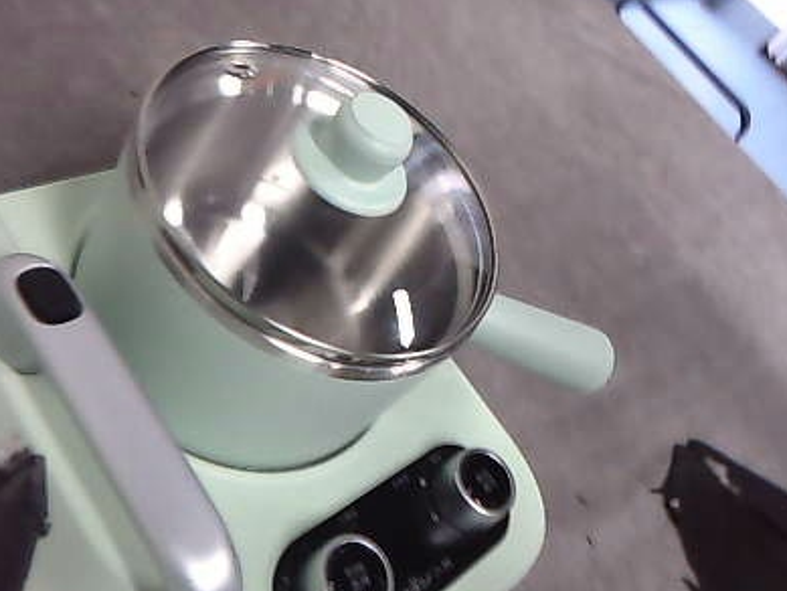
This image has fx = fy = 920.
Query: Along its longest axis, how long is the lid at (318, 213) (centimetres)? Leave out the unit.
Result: 15.2
